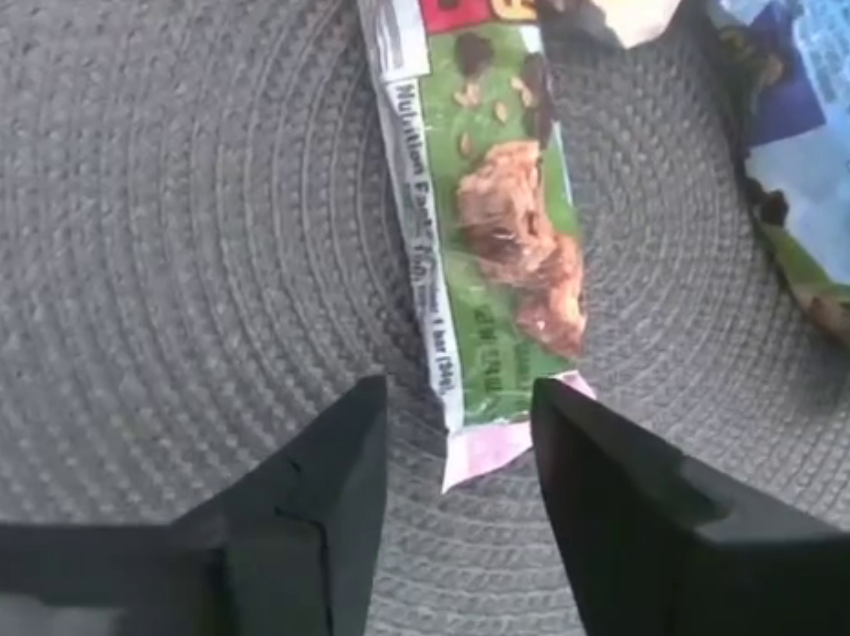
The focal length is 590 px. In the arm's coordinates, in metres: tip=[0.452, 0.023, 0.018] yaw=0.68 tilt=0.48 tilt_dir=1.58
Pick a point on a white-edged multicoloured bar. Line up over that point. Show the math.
White-edged multicoloured bar: at (490, 231)
Going straight down, the gripper lands at: (451, 415)
Offset right in the picture ≈ 0.005 m
Offset up in the picture ≈ 0.035 m
Picture right, in the arm's axes = (cos(yaw), sin(yaw)) = (cos(0.68), sin(0.68)) = (0.778, 0.629)
Picture up, in the arm's axes = (-sin(yaw), cos(yaw)) = (-0.629, 0.778)
Move = offset right × picture right + offset up × picture up = 0.005 × (0.778, 0.629) + 0.035 × (-0.629, 0.778) = (-0.018, 0.030) m
Target = tip + move = (0.452, 0.023) + (-0.018, 0.030) = (0.434, 0.053) m
Distance to move = √((-0.018)² + 0.030²) = 0.035 m
Lined up before the move (within 0.02 m)? 0.035 ≥ 0.02, so no
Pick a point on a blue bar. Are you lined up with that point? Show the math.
Blue bar: at (841, 194)
Going straight down, the gripper lands at: (451, 415)
Offset right in the picture ≈ 0.087 m
Offset up in the picture ≈ 0.045 m
Picture right, in the arm's axes = (cos(yaw), sin(yaw)) = (cos(0.68), sin(0.68)) = (0.778, 0.629)
Picture up, in the arm's axes = (-sin(yaw), cos(yaw)) = (-0.629, 0.778)
Move = offset right × picture right + offset up × picture up = 0.087 × (0.778, 0.629) + 0.045 × (-0.629, 0.778) = (0.039, 0.090) m
Target = tip + move = (0.452, 0.023) + (0.039, 0.090) = (0.491, 0.113) m
Distance to move = √(0.039² + 0.090²) = 0.098 m
Lined up (within 0.02 m)? 0.098 ≥ 0.02, so no
